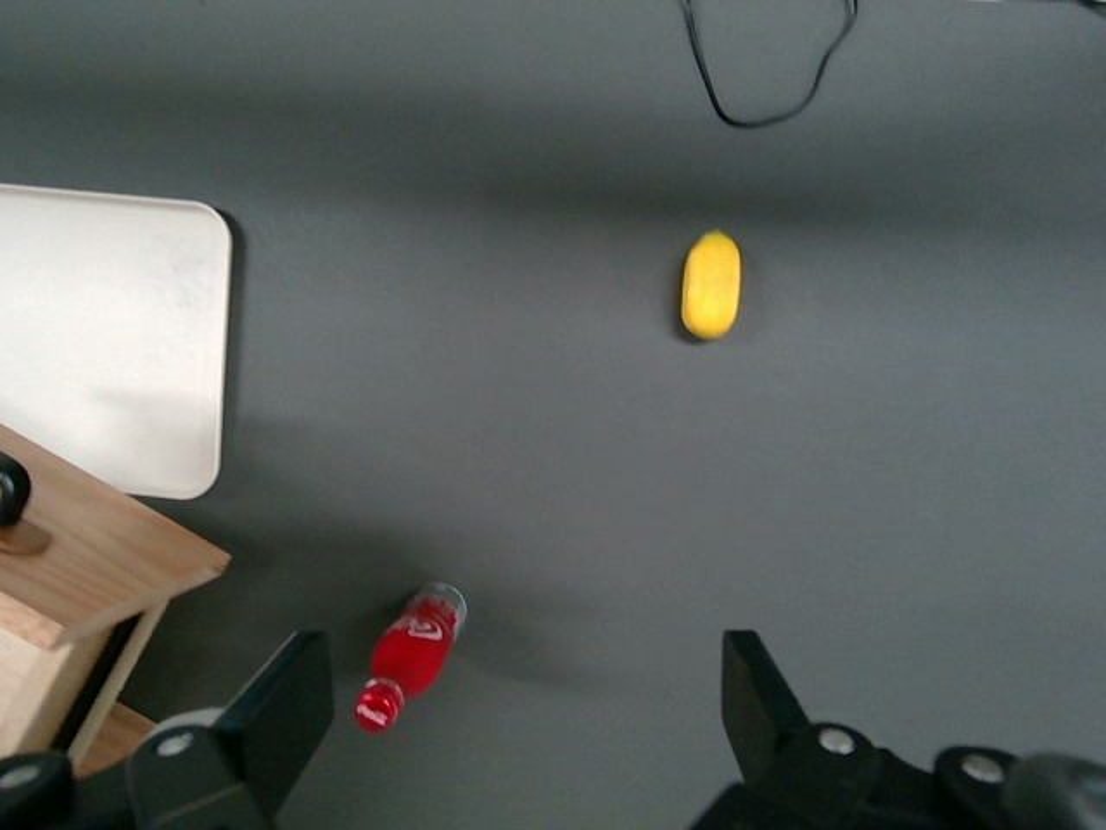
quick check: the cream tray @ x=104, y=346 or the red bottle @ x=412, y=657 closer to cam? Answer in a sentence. Comparing how far the cream tray @ x=104, y=346 and the red bottle @ x=412, y=657 are from the camera, the nearer is the red bottle.
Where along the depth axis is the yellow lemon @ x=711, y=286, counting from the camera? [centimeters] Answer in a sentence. The yellow lemon @ x=711, y=286 sits 54.7cm from the camera.
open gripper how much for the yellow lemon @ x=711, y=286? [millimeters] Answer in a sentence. To fit around the yellow lemon @ x=711, y=286, the fingers should spread 51mm.
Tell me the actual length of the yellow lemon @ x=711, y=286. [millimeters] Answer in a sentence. The object referred to as the yellow lemon @ x=711, y=286 is roughly 92mm long.
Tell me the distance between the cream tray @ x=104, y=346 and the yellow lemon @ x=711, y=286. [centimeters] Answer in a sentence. The yellow lemon @ x=711, y=286 lies at a distance from the cream tray @ x=104, y=346 of about 55.1cm.
